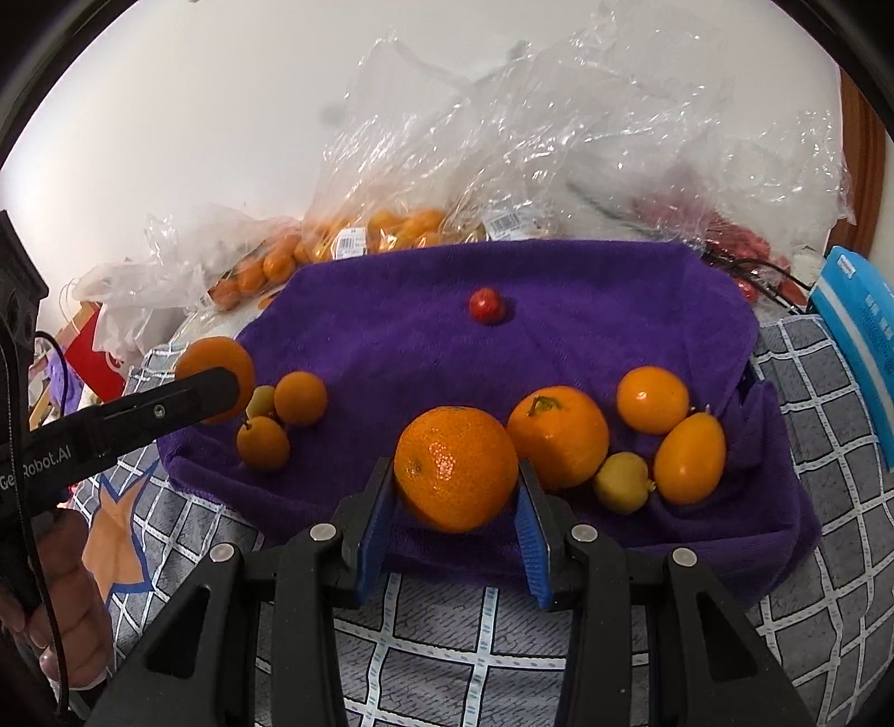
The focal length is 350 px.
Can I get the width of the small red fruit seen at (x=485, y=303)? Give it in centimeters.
2.3cm
